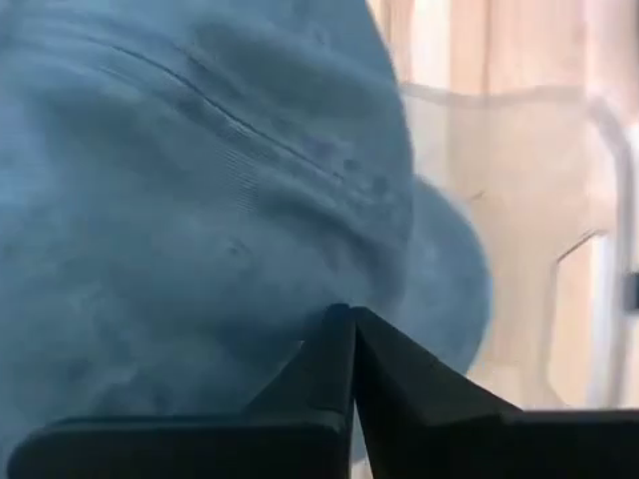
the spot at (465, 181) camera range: 282 mm.
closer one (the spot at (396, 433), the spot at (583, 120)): The spot at (396, 433).
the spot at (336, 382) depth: 66 mm.
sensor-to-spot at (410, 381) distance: 66 mm.
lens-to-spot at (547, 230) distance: 286 mm.
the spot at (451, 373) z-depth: 69 mm.
